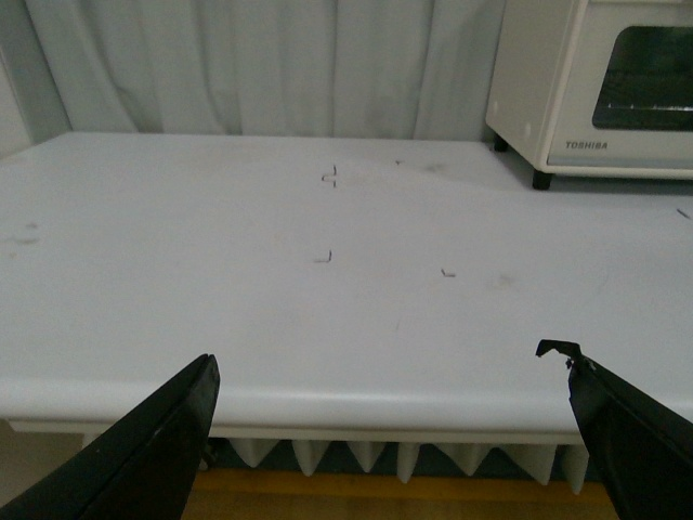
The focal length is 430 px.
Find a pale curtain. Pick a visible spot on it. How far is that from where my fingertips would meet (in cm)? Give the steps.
Where the fingertips would meet: at (384, 357), depth ≈ 10.2 cm
Pale curtain: at (271, 65), depth ≈ 61.5 cm
Forward = object depth - fingertip depth = 61.5 - 10.2 = 51.3 cm
Right of the fingertips ≈ -11.6 cm
Down from the fingertips ≈ -30.8 cm
Distance = sqrt(forward^2 + right^2 + down^2) = sqrt(51.3^2 + (-11.6)^2 + (-30.8)^2) = 60.9 cm
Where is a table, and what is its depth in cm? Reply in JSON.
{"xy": [217, 271], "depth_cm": 37.1}
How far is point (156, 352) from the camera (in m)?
0.29
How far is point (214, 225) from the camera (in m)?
0.44
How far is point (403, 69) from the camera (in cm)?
61.5
